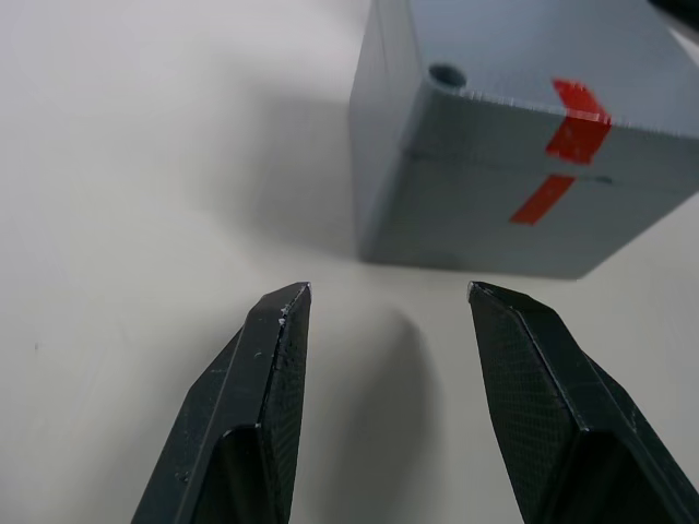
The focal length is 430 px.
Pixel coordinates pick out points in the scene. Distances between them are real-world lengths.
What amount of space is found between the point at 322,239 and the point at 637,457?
9.3cm

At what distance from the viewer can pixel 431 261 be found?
124 millimetres

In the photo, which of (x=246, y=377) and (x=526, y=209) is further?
(x=526, y=209)

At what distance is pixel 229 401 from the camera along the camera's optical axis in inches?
2.38

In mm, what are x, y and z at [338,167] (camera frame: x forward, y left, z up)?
(147, 5, 31)

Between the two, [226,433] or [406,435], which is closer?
[226,433]

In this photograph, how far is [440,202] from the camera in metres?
0.10

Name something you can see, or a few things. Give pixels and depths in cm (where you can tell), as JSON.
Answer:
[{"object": "lid", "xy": [513, 49]}, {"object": "wall", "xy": [469, 225], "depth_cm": 11.1}]

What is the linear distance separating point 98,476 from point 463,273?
0.10 meters

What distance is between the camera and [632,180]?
0.10 meters

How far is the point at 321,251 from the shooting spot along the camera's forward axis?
0.13 metres

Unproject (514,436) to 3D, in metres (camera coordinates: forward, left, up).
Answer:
(0.072, -0.028, -0.030)

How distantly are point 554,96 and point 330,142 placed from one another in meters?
0.08

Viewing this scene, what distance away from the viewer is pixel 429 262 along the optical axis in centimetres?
12.5

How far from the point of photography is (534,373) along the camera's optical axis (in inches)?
2.58

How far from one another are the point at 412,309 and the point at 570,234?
4.7 cm

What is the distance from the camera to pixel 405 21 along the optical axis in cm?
9.6

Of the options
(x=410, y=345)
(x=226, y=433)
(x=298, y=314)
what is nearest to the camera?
(x=226, y=433)
